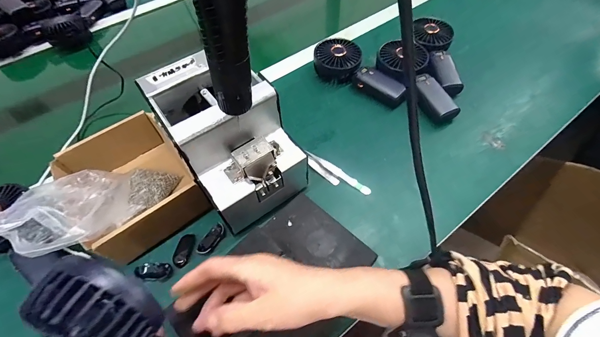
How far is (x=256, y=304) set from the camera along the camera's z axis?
0.812 feet

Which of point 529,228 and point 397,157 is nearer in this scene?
point 397,157

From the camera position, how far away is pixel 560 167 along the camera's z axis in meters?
0.79

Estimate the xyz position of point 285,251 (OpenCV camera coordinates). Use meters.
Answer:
(-0.018, 0.103, 0.362)

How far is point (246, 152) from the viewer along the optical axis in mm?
334

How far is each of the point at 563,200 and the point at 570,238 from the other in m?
0.16

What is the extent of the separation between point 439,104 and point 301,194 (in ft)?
0.90

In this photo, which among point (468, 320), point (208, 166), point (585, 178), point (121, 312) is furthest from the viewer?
point (585, 178)

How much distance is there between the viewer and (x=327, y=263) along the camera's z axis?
353 mm

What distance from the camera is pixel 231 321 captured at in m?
0.24

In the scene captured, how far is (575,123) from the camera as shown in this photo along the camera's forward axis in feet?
2.81

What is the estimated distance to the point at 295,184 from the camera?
0.41 meters

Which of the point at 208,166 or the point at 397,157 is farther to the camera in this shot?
the point at 397,157

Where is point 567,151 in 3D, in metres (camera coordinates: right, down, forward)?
(0.835, -0.053, 0.906)

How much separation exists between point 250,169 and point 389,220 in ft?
0.66

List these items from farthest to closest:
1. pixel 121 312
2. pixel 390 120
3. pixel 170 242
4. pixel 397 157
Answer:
1. pixel 390 120
2. pixel 397 157
3. pixel 170 242
4. pixel 121 312

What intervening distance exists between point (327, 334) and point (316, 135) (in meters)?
0.29

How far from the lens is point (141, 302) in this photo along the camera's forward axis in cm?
19.9

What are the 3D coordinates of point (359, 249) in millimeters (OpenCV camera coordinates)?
(74, 101, 362)

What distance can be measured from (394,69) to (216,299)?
1.468 feet

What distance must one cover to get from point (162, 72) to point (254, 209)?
8.04 inches

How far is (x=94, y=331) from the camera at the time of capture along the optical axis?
17.9 centimetres

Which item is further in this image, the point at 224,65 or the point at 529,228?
the point at 529,228
